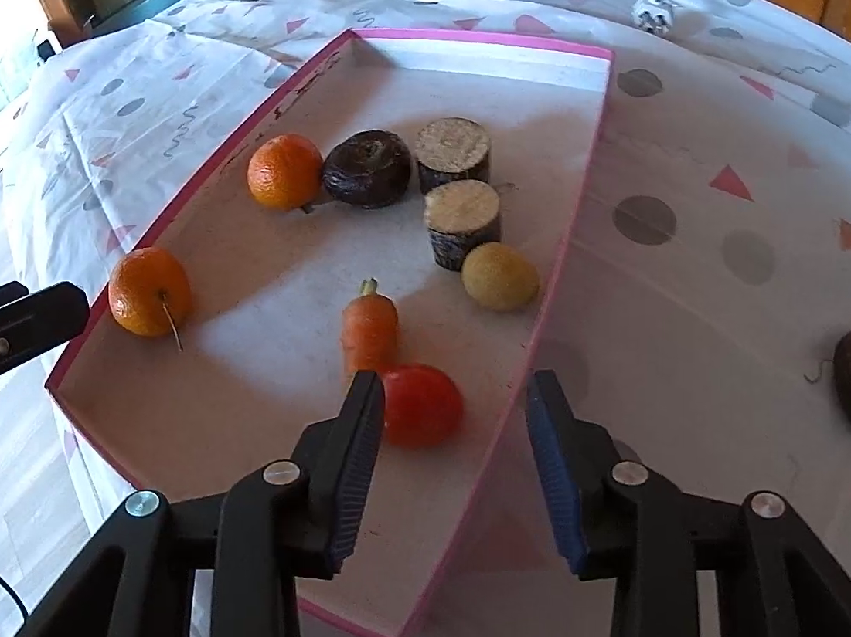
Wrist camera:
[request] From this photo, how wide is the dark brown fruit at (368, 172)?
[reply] 4.2 centimeters.
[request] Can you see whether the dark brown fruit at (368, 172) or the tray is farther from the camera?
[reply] The dark brown fruit.
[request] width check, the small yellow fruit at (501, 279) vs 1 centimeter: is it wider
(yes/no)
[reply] Yes.
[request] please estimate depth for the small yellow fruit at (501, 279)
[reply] 17.1 centimeters.
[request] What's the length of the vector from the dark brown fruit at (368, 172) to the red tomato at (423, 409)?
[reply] 11.3 centimeters.
